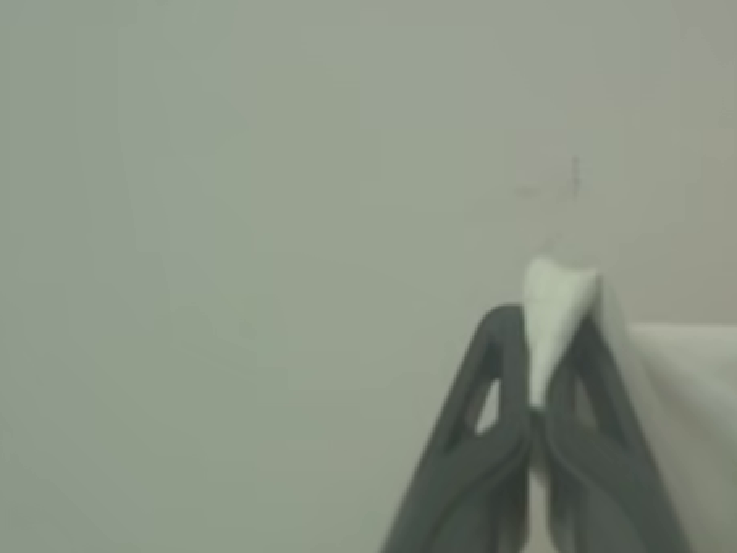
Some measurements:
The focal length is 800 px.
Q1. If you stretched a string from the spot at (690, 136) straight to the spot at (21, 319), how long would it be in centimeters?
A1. 22.5 centimeters

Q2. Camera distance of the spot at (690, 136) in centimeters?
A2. 23.6 centimeters

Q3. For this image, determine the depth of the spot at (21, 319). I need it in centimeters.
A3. 29.1 centimeters

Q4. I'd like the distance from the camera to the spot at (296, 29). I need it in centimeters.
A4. 25.9 centimeters

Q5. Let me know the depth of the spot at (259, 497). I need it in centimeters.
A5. 28.5 centimeters

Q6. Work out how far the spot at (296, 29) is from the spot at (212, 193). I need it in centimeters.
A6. 5.8 centimeters

